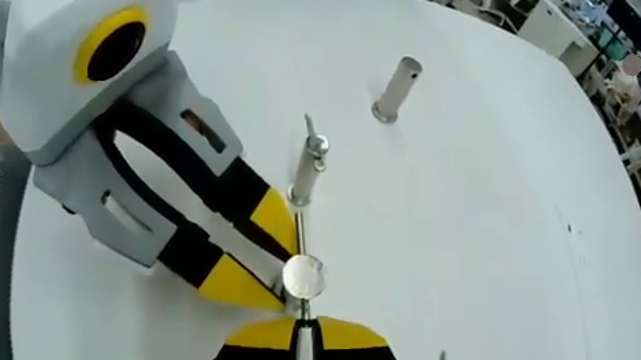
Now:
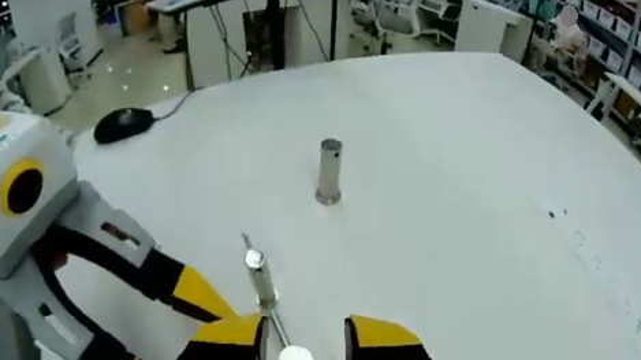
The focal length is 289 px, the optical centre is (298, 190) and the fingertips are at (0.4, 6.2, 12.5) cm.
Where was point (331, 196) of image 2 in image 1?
[387, 115]
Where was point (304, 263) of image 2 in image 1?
[347, 172]
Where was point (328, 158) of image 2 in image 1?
[404, 75]
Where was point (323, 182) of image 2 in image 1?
[386, 98]
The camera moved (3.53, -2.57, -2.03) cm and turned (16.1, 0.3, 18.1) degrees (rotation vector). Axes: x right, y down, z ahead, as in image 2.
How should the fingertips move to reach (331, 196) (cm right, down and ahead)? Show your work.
Same point in image 1: (387, 115)
Lens distortion: too large to triangulate
Depth: about 28.2 cm
Right of the camera = (x - centre x) * depth / focal length = (331 - 298) * 28.2 / 289 = 3.2 cm
Down from the camera = (y - centre y) * depth / focal length = (196 - 190) * 28.2 / 289 = 0.6 cm
Offset = (right, down, depth) - fingertips = (3.2, 0.6, 28.2) - (0.4, 6.2, 12.5) = (2.8, -5.6, 15.7) cm
Is that point where the fingertips would close? no
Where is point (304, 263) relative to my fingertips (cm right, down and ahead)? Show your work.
Same point in image 1: (347, 172)
Lens distortion: small
With the camera's turn undone = (347, 172) rotated by (-16.1, -0.3, -18.1) degrees = (351, 238)
Disparity in x = 351 - 304 = 47 px
Pixels from centre = 351 - 298 = 53 px
Depth = (focal length * move right - pixels from centre * move ahead) / disparity = (289 * 3.53 - 53 * (-2.03)) / 47 = (1020.17 - (-107.59)) / 47 = 1127.76 / 47 = 24.0 cm
Right of the camera: about 0.4 cm
Down from the camera: about 6.2 cm
Offset = (right, down, depth) - fingertips = (0.4, 6.2, 24.0) - (0.4, 6.2, 12.5) = (0.0, 0.0, 11.5) cm
Is that point where the fingertips would close? no
